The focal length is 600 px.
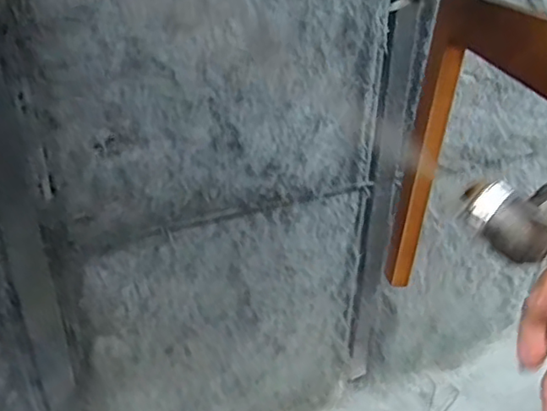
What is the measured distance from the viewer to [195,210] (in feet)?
5.766

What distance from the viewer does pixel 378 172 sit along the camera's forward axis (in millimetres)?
1968

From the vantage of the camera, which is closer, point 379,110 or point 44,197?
point 44,197

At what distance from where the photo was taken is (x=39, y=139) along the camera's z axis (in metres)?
1.477

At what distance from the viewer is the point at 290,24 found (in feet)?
5.234

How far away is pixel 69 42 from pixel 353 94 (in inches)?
30.35

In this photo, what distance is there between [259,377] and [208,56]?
1222 millimetres

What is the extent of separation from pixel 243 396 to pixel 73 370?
2.130 feet

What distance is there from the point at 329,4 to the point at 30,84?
2.440 ft

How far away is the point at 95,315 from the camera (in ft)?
5.880

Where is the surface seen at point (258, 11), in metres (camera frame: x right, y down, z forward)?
(-0.032, -0.487, 1.550)

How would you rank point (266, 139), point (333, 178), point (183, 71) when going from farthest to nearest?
point (333, 178) → point (266, 139) → point (183, 71)

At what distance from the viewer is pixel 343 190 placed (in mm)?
1963

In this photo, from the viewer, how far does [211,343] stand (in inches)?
80.68

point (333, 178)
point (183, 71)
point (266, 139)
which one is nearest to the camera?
point (183, 71)

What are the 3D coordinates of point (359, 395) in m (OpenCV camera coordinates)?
(0.377, 0.821, 2.577)

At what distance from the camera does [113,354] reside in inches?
74.12

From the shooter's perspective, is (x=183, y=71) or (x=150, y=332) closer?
(x=183, y=71)

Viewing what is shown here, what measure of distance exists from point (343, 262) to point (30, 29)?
1240 millimetres

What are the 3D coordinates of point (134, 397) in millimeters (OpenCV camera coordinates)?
(-430, 607, 1995)

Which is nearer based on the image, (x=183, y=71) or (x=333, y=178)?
(x=183, y=71)

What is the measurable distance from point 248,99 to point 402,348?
4.823ft

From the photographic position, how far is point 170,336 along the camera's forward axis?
77.30 inches
